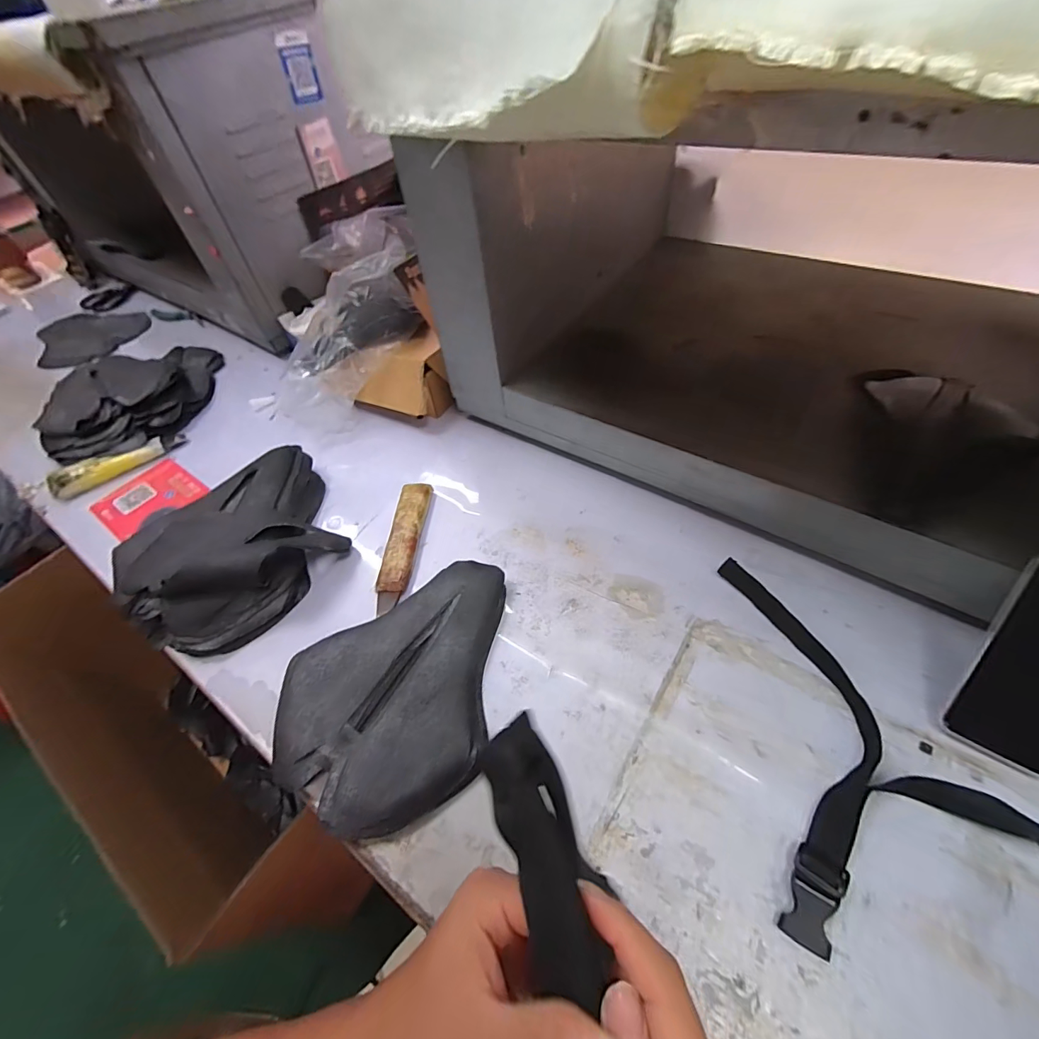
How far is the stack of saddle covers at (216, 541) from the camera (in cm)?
52.7
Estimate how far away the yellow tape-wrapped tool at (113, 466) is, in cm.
64.9
